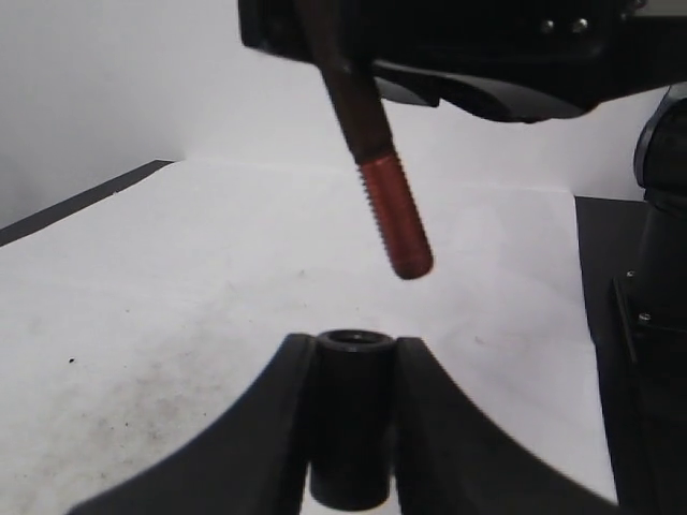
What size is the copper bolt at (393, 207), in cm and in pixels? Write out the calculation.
True size ≈ 2.8 cm
Endpoints: (377, 158), (417, 277)
Size in the image = √((417 − 377)² + (277 − 158)²) = 126 px
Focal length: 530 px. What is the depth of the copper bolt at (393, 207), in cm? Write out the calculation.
Distance = focal length × true size ÷ size in the image = 530 × 2.8 ÷ 126 = 11.8 cm
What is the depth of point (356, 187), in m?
0.736
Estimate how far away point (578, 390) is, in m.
0.354
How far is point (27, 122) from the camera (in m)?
0.941
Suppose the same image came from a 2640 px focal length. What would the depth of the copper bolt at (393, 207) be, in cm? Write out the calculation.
Distance = focal length × true size ÷ size in the image = 2640 × 2.8 ÷ 126 = 58.7 cm
